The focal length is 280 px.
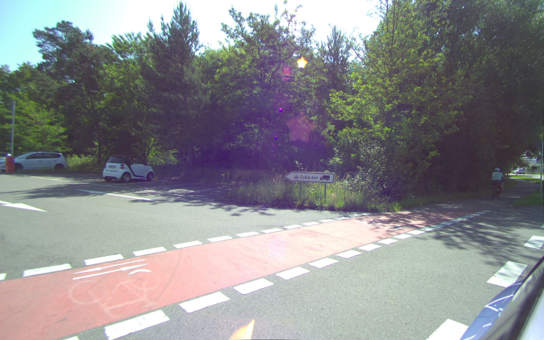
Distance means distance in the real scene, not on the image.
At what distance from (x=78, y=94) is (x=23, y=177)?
986 centimetres

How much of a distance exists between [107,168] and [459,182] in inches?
929

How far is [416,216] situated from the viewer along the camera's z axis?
29.1 ft

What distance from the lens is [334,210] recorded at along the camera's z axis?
9.96 m

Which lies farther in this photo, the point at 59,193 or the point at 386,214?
the point at 59,193

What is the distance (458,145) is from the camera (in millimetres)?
18323

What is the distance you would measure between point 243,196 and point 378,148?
7990 mm

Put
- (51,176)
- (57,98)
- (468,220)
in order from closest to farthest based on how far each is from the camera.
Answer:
(468,220) → (51,176) → (57,98)

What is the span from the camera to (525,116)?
655 inches

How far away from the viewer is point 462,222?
818cm

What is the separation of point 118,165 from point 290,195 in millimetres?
10874

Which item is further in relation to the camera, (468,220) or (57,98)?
(57,98)

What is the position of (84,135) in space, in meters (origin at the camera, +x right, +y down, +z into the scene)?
(-16.15, -2.62, 24.77)

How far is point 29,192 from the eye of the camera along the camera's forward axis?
433 inches

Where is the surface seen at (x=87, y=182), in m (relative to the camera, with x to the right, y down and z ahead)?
(-9.65, 0.82, 14.98)

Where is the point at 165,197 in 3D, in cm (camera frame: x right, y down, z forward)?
(-421, 120, 1152)

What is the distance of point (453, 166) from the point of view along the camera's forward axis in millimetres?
17735

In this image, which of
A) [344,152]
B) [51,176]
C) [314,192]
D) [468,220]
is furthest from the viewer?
[51,176]

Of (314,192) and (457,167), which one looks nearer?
(314,192)

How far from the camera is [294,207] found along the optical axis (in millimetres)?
10276

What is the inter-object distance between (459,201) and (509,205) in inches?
78.0

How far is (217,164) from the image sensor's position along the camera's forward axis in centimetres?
2571

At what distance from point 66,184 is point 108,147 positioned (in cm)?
1288
